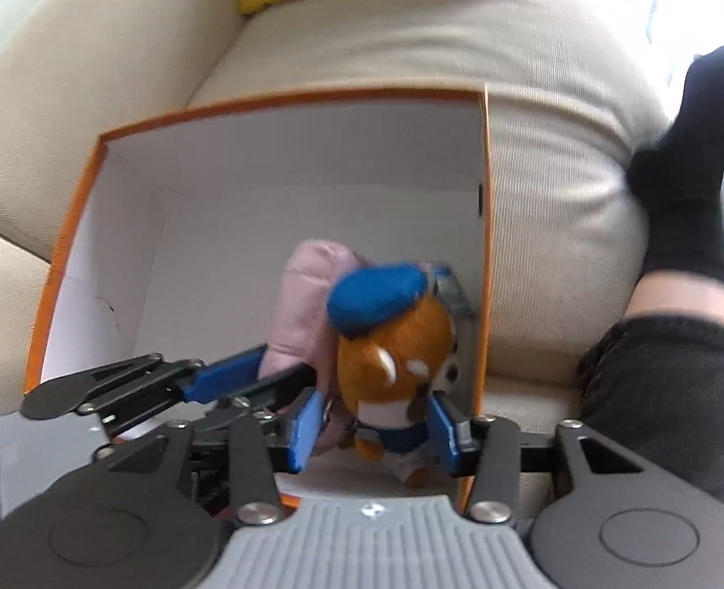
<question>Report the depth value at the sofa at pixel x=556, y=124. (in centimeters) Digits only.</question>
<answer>30.4</answer>
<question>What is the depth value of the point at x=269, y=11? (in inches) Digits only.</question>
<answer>20.0</answer>
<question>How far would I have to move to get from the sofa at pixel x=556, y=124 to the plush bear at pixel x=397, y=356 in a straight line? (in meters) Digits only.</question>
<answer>0.279</answer>
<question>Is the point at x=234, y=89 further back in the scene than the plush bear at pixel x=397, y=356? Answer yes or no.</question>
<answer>Yes.</answer>
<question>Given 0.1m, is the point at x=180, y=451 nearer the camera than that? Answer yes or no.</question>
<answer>Yes.</answer>
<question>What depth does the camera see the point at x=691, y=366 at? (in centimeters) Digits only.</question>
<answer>16.6</answer>
